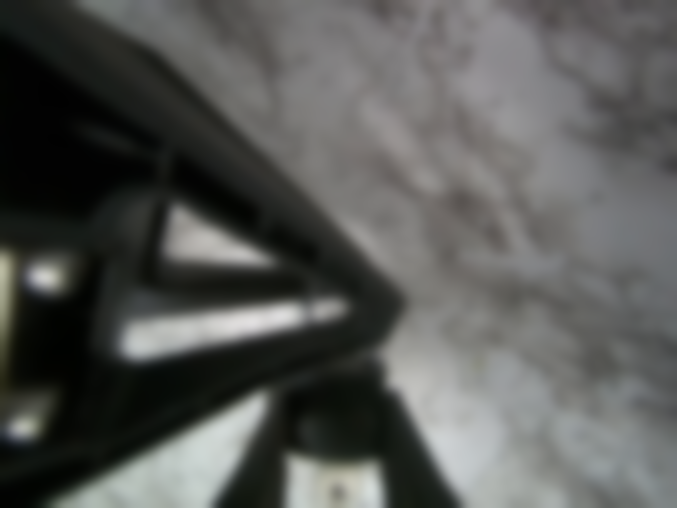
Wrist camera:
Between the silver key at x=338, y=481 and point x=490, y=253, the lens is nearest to the silver key at x=338, y=481.
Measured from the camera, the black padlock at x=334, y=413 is 3.4 in away.
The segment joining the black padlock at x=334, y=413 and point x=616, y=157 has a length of 6.1 in.
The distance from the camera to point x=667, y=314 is 4.9 in.
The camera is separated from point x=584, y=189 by 4.9 in.
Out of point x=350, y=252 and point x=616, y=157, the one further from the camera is point x=616, y=157.
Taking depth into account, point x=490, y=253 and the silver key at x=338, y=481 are 4.2 in apart.
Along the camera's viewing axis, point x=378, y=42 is 5.1 in out.
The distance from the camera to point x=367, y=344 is 3.4 in.
